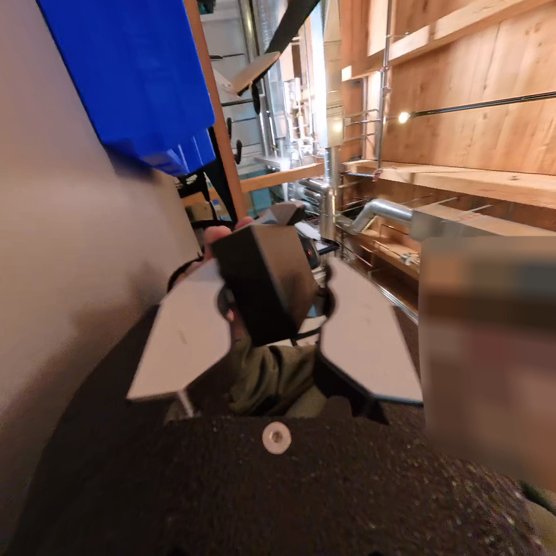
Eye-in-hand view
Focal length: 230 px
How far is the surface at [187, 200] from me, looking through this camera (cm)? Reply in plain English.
It's 120 centimeters away.
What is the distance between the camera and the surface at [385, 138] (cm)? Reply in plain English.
The surface at [385, 138] sits about 351 centimeters away.
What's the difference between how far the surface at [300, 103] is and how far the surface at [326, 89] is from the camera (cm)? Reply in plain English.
The surface at [300, 103] sits 179 centimeters further back.
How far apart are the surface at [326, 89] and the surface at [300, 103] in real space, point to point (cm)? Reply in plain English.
The distance is about 214 centimeters.
